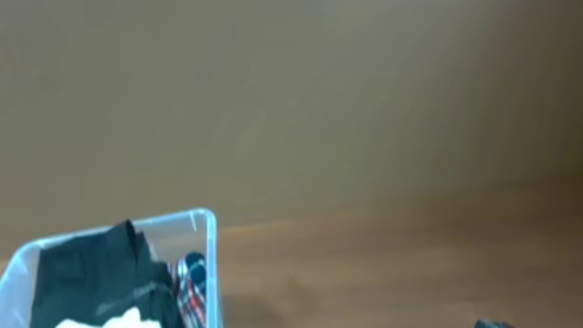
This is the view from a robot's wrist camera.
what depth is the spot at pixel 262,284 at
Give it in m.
0.736 m.
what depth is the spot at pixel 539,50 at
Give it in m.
0.763 m.
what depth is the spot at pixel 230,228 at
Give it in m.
0.871 m.
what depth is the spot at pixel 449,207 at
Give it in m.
0.835 m.
